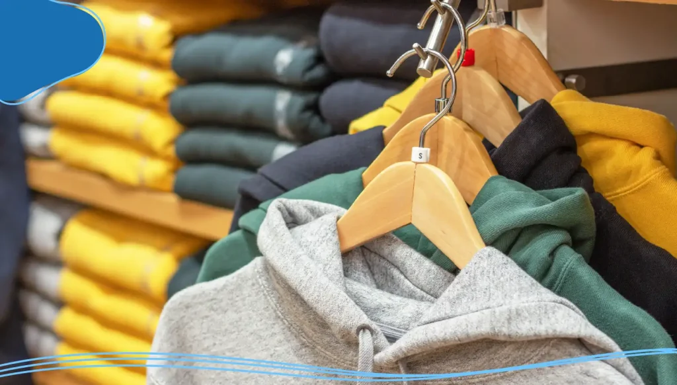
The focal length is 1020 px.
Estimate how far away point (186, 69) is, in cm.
196.7
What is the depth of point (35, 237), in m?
2.457
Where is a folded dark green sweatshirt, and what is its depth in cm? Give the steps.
Pixel: (252, 108)
Edges: (170, 99), (330, 126)
Apparent size = sqrt((330 - 170)**2 + (126 - 99)**2) = 162 px
True size ~ 30.0 cm
Depth = focal length * true size / apparent size = 1020 * 30.0 / 162 = 188.9 cm
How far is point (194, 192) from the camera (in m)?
2.012
